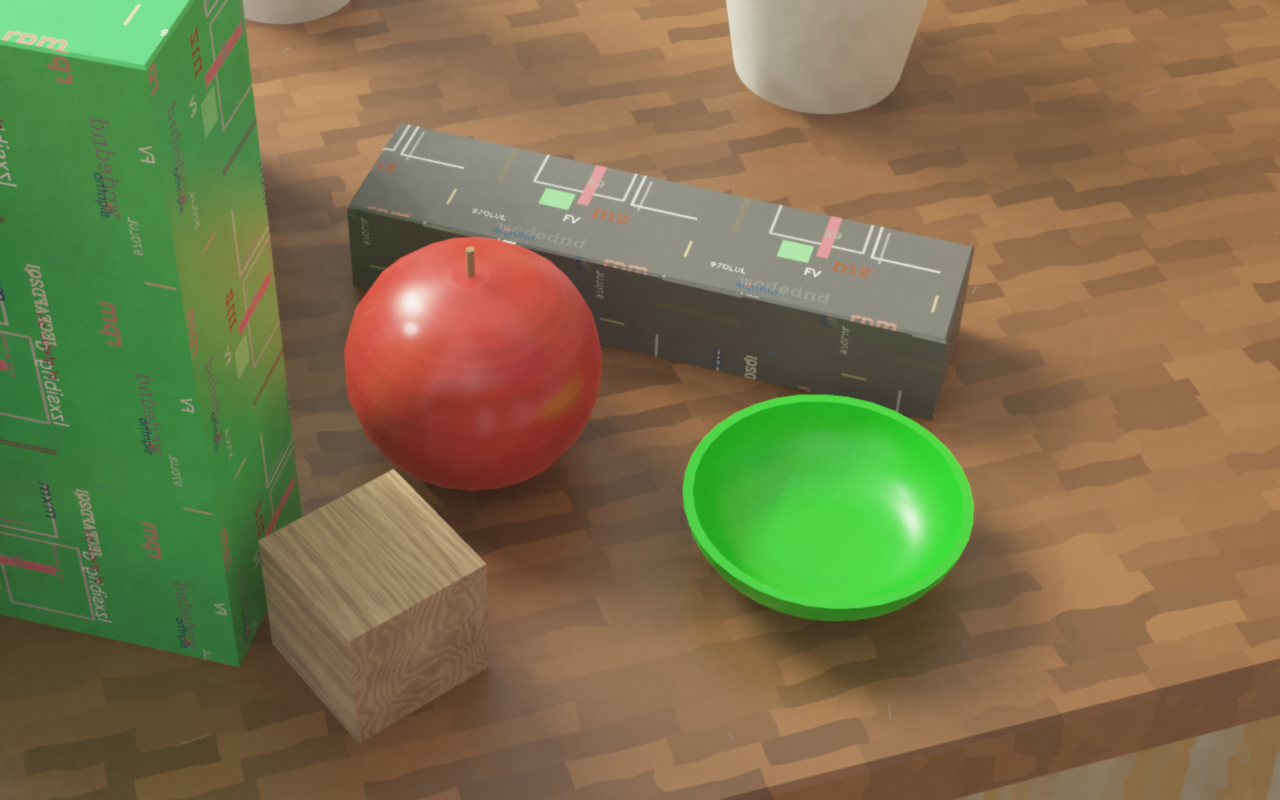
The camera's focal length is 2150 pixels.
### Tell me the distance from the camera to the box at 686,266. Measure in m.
0.713 m

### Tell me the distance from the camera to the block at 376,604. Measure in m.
0.594 m

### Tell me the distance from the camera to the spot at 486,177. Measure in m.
0.742 m

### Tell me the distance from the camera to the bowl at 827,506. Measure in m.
0.683 m

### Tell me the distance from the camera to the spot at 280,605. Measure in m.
0.619 m

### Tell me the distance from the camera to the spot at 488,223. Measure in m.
0.725 m

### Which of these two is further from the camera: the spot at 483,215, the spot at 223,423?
the spot at 483,215

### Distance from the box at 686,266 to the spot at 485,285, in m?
0.090 m

